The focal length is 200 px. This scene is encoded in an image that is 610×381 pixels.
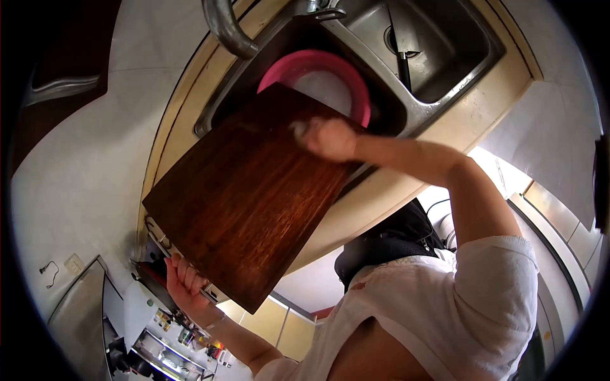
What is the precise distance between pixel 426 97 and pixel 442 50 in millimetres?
178

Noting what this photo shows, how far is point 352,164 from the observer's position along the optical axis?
395 millimetres

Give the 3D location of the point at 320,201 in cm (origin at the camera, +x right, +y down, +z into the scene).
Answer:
(1.8, 3.1, 34.4)

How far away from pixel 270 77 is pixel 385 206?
0.420 m

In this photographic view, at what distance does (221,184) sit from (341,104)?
354 millimetres

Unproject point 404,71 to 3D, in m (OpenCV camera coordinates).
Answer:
(0.255, -0.305, 0.417)

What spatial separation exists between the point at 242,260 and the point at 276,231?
0.240 feet

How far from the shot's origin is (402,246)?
0.371 m

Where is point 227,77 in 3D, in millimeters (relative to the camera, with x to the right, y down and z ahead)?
(-180, -235, 354)

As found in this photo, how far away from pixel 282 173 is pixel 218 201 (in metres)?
0.125

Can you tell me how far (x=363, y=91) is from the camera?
0.427 m

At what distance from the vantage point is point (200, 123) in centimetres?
41.8

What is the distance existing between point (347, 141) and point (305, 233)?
0.574ft

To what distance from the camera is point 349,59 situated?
14.90 inches

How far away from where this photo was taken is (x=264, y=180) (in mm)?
344

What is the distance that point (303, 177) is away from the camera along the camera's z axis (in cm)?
36.0

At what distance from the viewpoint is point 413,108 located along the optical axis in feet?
1.078

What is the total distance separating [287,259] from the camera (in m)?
0.295
